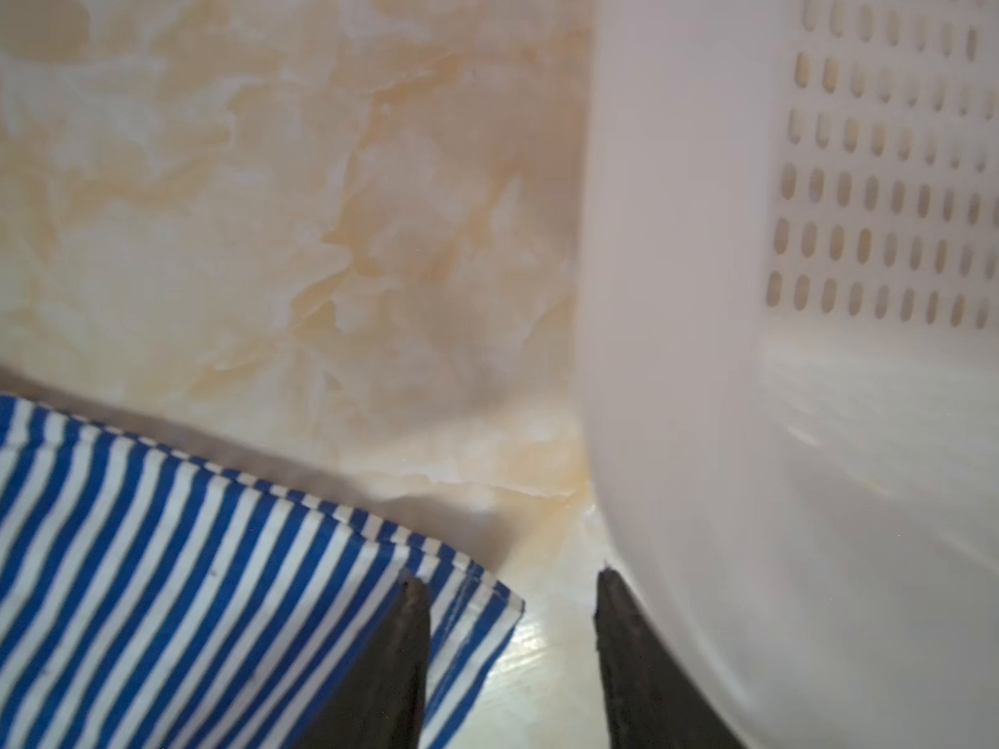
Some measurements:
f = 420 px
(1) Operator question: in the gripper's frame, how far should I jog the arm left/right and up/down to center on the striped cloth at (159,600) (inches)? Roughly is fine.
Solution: Left 4 in, down 1 in
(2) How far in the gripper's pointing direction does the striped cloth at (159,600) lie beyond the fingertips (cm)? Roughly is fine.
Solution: Roughly 2 cm
